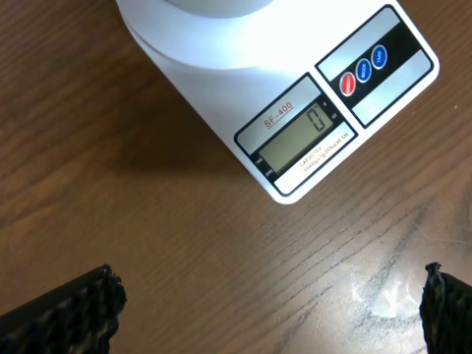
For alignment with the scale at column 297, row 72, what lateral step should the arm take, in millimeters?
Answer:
15 right
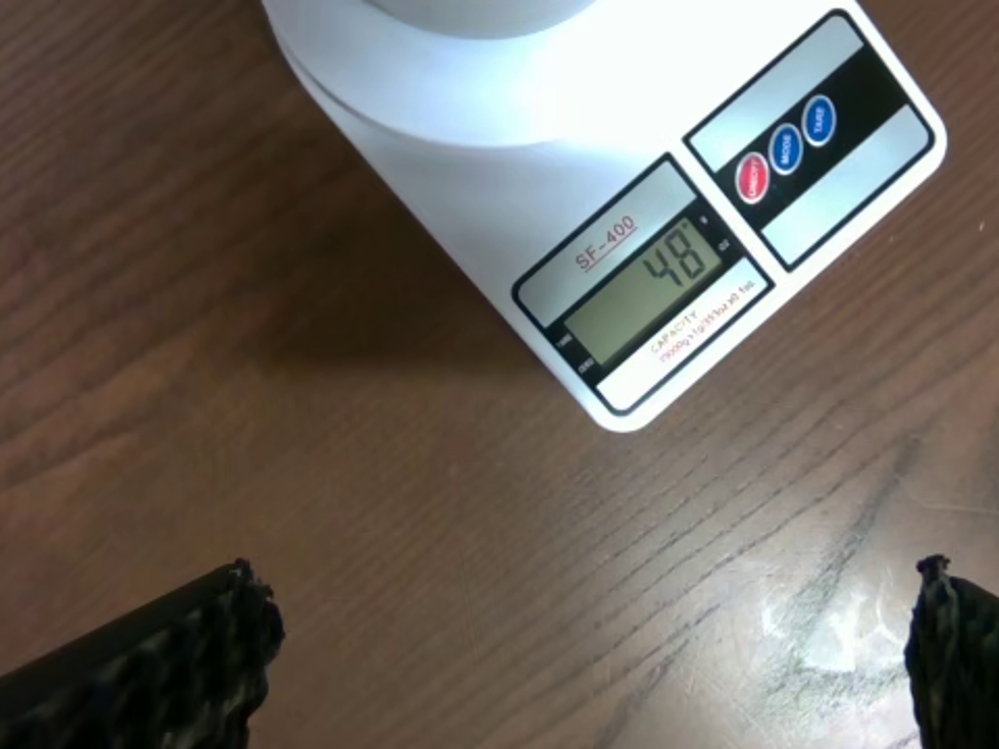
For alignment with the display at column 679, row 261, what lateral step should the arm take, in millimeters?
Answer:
26 right
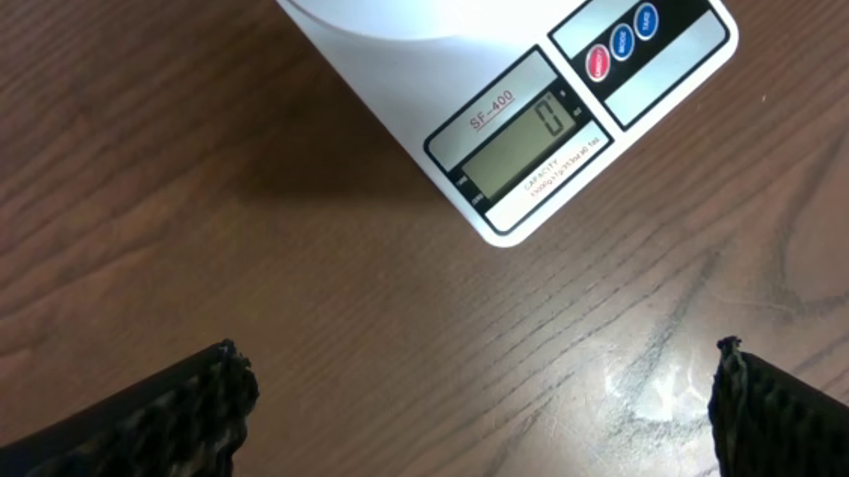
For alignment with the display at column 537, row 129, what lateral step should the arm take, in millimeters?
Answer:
23 right
